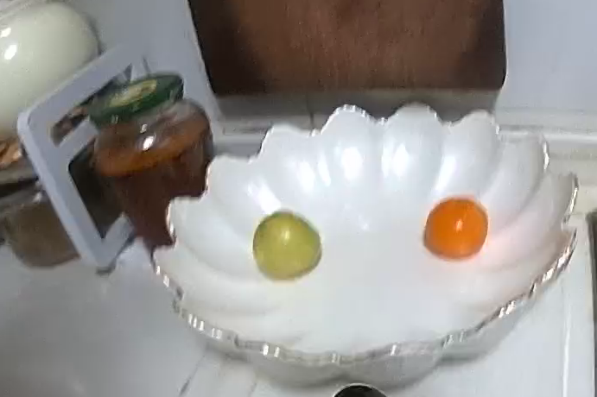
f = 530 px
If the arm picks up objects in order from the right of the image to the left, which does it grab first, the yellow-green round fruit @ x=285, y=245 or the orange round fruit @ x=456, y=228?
the orange round fruit
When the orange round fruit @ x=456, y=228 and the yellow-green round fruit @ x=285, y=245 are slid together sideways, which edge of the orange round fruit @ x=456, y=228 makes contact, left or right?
left
